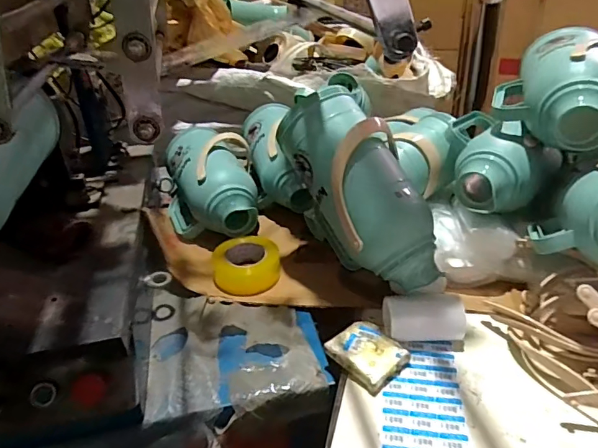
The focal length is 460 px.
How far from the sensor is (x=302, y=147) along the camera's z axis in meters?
0.76

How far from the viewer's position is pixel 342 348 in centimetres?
69.1

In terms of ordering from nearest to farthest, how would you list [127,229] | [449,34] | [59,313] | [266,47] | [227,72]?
1. [59,313]
2. [127,229]
3. [227,72]
4. [266,47]
5. [449,34]

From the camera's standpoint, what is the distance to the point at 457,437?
0.60 metres

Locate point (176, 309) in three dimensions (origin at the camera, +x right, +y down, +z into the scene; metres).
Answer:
(-0.219, 0.152, 0.832)

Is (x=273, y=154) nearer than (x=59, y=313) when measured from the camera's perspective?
No

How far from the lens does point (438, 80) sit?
67.26 inches

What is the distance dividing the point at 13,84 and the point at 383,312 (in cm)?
58.4

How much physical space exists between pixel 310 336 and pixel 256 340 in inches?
3.45

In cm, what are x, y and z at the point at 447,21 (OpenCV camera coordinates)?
(72.6, -99.3, 223.6)

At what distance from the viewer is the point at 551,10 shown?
2.10 metres

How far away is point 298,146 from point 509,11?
1956 millimetres

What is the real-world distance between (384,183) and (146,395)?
1.545 feet

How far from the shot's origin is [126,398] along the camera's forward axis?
617mm

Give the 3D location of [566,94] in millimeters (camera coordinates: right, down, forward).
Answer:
(401, -196, 691)

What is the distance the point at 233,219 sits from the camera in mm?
921

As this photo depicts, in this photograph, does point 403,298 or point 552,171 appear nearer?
point 403,298

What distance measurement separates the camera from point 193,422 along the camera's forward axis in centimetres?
65.7

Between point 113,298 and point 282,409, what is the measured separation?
0.968 ft

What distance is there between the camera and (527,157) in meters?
0.77

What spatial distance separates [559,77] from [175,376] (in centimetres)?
74.6

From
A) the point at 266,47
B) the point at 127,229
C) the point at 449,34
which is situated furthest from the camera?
the point at 449,34

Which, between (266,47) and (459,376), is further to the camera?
(266,47)
